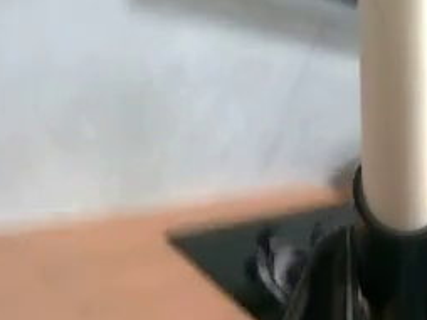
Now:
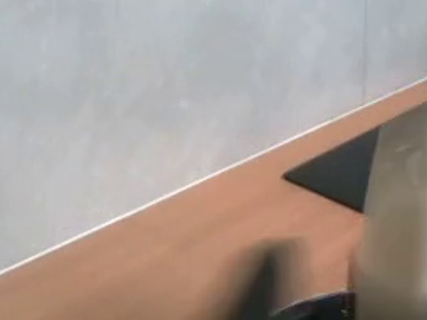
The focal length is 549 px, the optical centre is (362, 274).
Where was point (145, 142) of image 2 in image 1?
[48, 169]
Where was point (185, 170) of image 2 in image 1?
[75, 202]
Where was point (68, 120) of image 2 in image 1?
out of view
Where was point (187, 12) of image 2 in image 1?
[130, 78]
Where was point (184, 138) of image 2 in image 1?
[85, 175]
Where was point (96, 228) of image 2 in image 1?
out of view
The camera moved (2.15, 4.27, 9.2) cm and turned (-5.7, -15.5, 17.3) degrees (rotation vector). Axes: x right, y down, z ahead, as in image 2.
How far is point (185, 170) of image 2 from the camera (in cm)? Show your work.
Match in image 1: (75, 202)
Lens distortion: small
With the camera's turn undone = (75, 202) rotated by (5.7, 15.5, -17.3) degrees = (225, 216)
Parallax in y = 216 - 170 = 46 px
Pixels from centre = 216 - 274 = -58 px
Depth = (focal length * move down - pixels from centre * move ahead) / parallax = (549 * 4.27 - (-58) * 9.2) / 46 = (2344.23 - (-533.6)) / 46 = 2877.83 / 46 = 62.6 cm
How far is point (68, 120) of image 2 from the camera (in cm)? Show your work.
Match in image 1: out of view, so can't triangulate
Depth by eye: about 48.7 cm
